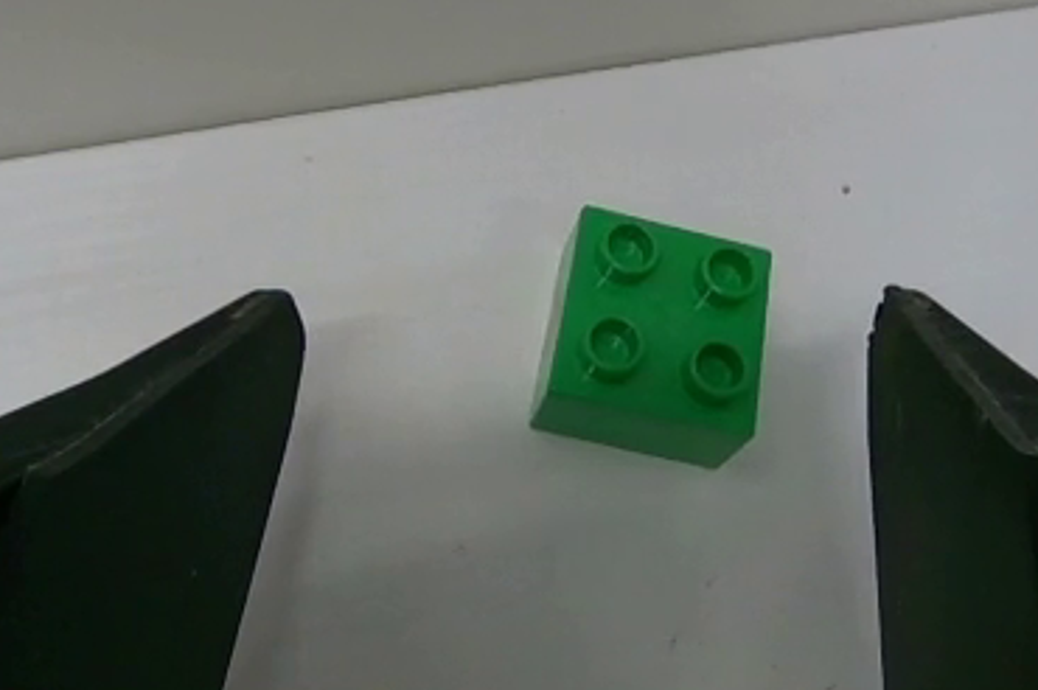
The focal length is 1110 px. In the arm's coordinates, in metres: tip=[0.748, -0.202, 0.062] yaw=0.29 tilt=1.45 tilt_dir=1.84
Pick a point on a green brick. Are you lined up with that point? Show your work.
Green brick: at (652, 335)
Where the gripper would land if lowered straight down: (511, 403)
Error right in the image ≈ 0.018 m
Error up in the image ≈ 0.006 m
Image right, in the arm's axes = (cos(yaw), sin(yaw)) = (cos(0.29), sin(0.29)) = (0.958, 0.286)
Image up, in the arm's axes = (-sin(yaw), cos(yaw)) = (-0.286, 0.958)
Move = error right × image right + error up × image up = 0.018 × (0.958, 0.286) + 0.006 × (-0.286, 0.958) = (0.016, 0.011) m
New position = tip + move = (0.748, -0.202) + (0.016, 0.011) = (0.764, -0.191) m
Distance to move = √(0.016² + 0.011²) = 0.019 m
Lined up (within 0.02 m)? 0.019 < 0.02, so yes
